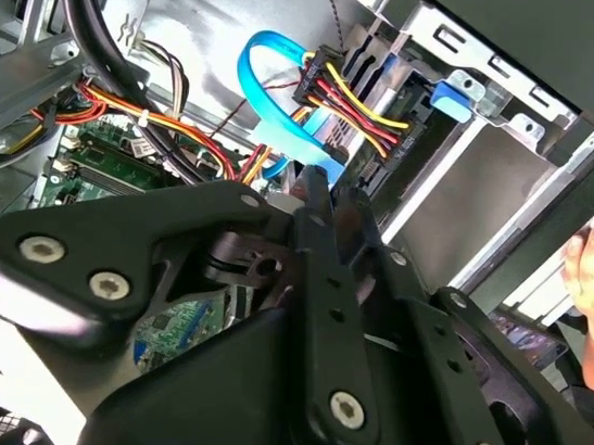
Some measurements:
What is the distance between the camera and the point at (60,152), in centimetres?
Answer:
32.0 centimetres.
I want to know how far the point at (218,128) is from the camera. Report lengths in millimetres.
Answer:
331 millimetres.
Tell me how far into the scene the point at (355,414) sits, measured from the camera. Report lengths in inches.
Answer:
2.5 inches.
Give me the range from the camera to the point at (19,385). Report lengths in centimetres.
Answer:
7.0 centimetres.
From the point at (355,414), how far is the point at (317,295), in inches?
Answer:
1.0 inches.
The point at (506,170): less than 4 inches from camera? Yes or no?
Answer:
No.
